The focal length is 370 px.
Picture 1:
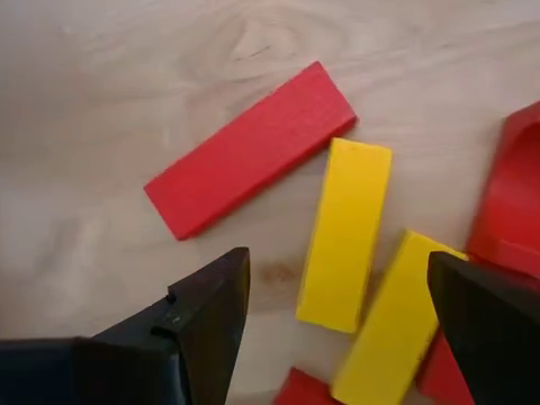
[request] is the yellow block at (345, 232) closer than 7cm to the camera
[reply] no
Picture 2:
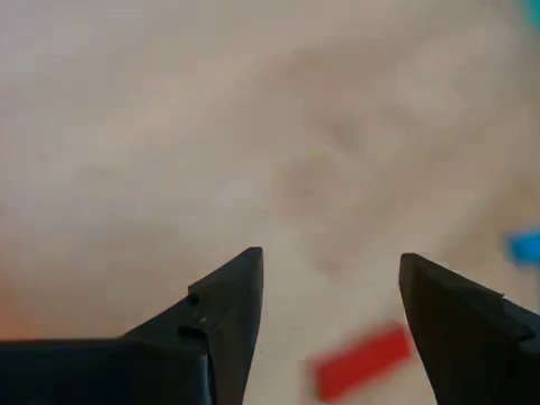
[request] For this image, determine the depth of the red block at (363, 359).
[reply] That's 24.5cm.
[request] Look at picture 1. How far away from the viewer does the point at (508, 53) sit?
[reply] I'd estimate 14.3cm.
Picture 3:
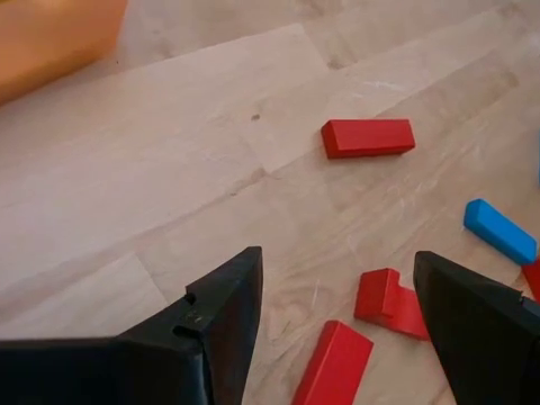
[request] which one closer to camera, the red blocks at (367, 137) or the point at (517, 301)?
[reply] The point at (517, 301) is closer.
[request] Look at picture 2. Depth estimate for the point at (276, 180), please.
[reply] Approximately 24.1cm.
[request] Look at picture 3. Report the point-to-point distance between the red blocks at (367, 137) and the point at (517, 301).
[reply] My estimate is 20.8cm.
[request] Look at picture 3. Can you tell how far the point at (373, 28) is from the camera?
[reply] 32.5cm from the camera.
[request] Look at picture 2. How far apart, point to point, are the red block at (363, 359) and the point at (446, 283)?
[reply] 19.2cm
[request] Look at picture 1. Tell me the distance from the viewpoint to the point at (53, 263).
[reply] It's about 18.5cm away.
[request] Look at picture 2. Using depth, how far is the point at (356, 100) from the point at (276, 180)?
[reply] Approximately 9.4cm.
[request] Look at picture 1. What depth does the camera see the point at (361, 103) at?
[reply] Roughly 15.5cm.
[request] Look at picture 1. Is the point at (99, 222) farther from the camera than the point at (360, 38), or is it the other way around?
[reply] The point at (99, 222) sits farther back.
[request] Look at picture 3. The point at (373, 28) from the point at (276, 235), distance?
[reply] Approximately 22.2cm.
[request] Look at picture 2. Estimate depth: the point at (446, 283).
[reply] 7.7cm or so.
